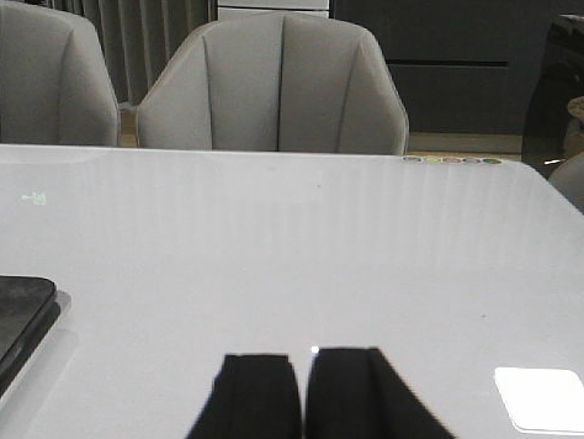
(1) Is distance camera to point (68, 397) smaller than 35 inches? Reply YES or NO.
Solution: YES.
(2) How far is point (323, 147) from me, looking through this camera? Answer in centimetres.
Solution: 114 centimetres.
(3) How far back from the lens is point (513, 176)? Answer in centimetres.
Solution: 81 centimetres.
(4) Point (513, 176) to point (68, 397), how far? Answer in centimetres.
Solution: 63 centimetres.
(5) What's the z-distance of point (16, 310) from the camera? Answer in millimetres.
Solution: 411 millimetres.
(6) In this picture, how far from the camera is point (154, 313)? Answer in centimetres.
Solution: 48 centimetres.
